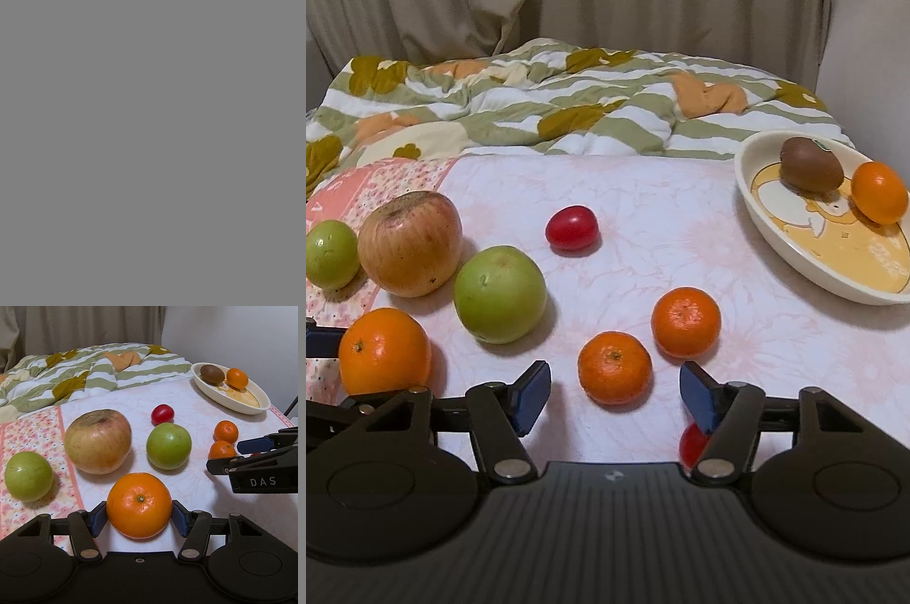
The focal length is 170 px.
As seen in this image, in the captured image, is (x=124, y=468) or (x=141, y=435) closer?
(x=124, y=468)

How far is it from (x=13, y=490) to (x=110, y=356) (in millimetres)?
854

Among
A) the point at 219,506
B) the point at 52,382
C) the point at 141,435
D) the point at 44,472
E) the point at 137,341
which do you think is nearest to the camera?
the point at 44,472

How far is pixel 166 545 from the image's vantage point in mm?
148

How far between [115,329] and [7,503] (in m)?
1.457

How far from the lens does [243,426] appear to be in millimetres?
282

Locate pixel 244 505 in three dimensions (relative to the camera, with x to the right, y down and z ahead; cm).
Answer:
(11.9, 6.0, 18.2)

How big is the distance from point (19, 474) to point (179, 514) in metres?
0.148

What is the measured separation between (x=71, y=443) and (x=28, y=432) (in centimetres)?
13.8

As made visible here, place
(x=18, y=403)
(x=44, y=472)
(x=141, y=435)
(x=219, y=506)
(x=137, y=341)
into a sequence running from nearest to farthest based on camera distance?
(x=44, y=472) → (x=219, y=506) → (x=141, y=435) → (x=18, y=403) → (x=137, y=341)

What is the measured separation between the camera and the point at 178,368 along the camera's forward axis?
81.4 centimetres

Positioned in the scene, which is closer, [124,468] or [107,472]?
[107,472]

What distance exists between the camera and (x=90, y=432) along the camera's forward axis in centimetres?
14.7

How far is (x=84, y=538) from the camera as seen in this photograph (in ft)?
0.234

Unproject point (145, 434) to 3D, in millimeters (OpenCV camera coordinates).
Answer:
(-4, -28, 237)

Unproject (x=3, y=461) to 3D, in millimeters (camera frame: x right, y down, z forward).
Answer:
(-208, 5, 181)

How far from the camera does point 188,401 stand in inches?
12.01

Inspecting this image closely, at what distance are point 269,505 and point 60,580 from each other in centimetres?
24.3

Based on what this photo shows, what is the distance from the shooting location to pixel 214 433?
24.0 cm

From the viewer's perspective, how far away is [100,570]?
1.93 inches

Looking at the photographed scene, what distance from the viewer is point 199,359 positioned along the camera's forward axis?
1.005 m

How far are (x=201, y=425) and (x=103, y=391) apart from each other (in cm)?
41.9

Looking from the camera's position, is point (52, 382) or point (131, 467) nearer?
point (131, 467)
